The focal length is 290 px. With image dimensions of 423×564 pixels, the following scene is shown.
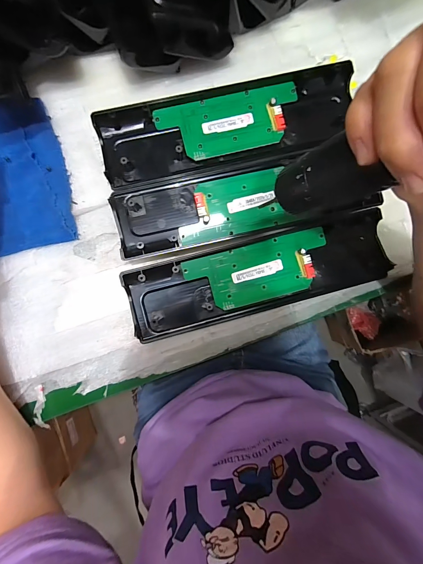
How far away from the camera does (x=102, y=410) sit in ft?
3.40

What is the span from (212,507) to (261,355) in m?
0.24

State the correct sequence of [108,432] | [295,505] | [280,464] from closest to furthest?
[295,505] < [280,464] < [108,432]

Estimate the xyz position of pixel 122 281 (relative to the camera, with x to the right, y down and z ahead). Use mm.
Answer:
(-79, -1, 260)

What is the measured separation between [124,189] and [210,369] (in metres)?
0.29

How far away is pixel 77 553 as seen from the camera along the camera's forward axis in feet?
0.76

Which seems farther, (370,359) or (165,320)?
(370,359)

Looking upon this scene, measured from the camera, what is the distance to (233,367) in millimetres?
459

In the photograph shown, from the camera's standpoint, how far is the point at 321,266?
28.9cm

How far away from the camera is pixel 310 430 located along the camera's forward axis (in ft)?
0.93

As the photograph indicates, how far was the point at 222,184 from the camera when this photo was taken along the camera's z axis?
0.28 meters

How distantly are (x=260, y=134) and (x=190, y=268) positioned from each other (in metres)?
0.14

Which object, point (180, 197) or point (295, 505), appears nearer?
point (295, 505)

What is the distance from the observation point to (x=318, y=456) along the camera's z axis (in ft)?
0.82

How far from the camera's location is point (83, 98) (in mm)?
281

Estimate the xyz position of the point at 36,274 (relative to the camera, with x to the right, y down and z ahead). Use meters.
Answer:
(-0.163, -0.007, 0.273)

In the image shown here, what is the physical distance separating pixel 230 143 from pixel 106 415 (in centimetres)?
104.7

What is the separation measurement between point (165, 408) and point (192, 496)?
0.19m

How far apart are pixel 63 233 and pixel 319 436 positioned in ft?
1.00

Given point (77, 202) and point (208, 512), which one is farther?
point (77, 202)

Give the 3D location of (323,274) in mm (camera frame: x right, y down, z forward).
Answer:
(111, -7, 289)

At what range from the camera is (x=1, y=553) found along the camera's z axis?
22.3 centimetres

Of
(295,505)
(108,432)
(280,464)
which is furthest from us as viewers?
(108,432)
